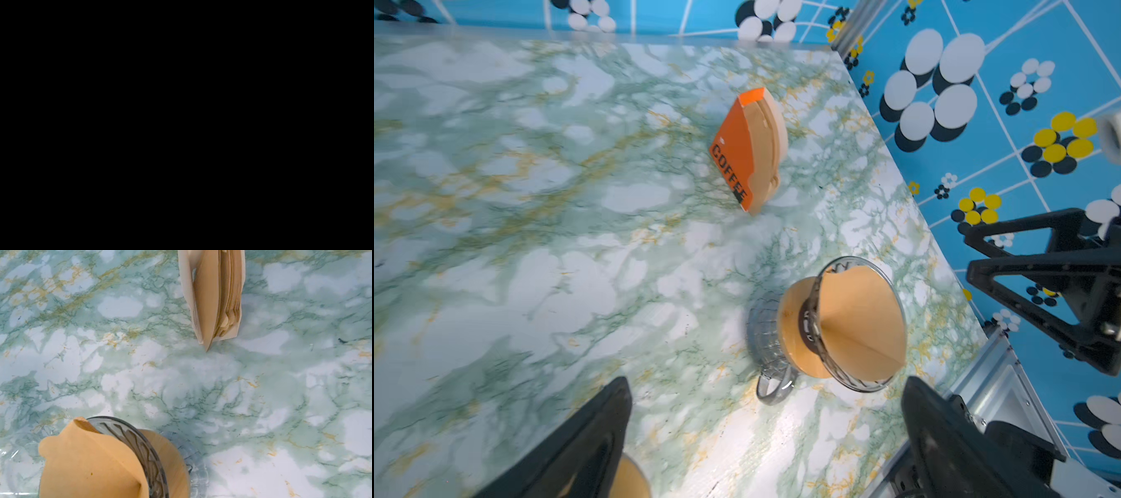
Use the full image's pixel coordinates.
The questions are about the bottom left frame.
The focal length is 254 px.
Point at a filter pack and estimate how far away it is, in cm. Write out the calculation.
Pixel: (213, 271)
Edges: (179, 273), (245, 266)
Size in pixels = √((245 - 179)² + (273 - 266)²) = 66 px
Physical size ≈ 7.1 cm
Distance from the camera = focal length × physical size / size in pixels = 254 × 7.1 / 66 = 27.3 cm
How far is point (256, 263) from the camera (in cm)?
35.3
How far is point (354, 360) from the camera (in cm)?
28.7
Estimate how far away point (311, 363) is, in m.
0.302
